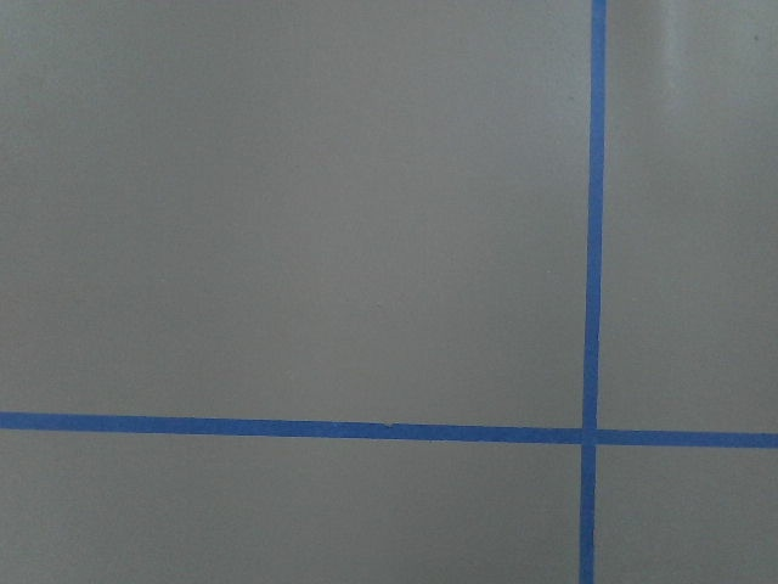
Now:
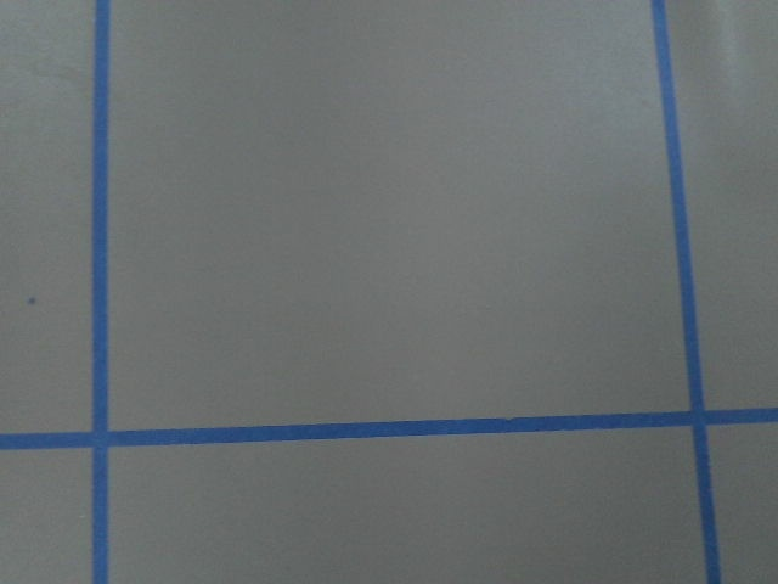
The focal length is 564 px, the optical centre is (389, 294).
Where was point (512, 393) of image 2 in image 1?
[396, 398]
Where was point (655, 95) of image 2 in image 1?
[583, 89]
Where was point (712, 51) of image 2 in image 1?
[650, 47]
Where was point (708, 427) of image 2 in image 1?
[597, 446]
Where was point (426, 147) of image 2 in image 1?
[327, 122]
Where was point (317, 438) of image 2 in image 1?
[179, 432]
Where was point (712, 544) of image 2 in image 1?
[589, 567]
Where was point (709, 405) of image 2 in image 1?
[602, 424]
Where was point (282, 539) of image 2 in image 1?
[132, 537]
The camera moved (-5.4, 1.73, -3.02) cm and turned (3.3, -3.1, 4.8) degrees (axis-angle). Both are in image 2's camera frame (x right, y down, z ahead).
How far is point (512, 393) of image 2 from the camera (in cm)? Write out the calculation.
In image 1: (396, 398)
Lens distortion: small
With the camera's turn undone = (396, 398) rotated by (-3.3, 3.1, -4.8) degrees = (437, 430)
Parallax in x = 437 - 512 = -75 px
Pixels from centre = 437 - 389 = 48 px
Depth = (focal length * move right - pixels from centre * move ahead) / parallax = (564 * (-5.4) - 48 * (-3.02)) / (-75) = (-3045.6 - (-144.96)) / (-75) = -2900.64 / (-75) = 38.7 cm
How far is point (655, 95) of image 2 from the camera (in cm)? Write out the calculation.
In image 1: (583, 89)
Lens distortion: small
With the camera's turn undone = (583, 89) rotated by (-3.3, 3.1, -4.8) degrees = (597, 105)
Parallax in x = 597 - 655 = -58 px
Pixels from centre = 597 - 389 = 208 px
Depth = (focal length * move right - pixels from centre * move ahead) / parallax = (564 * (-5.4) - 208 * (-3.02)) / (-58) = (-3045.6 - (-628.16)) / (-58) = -2417.44 / (-58) = 41.7 cm
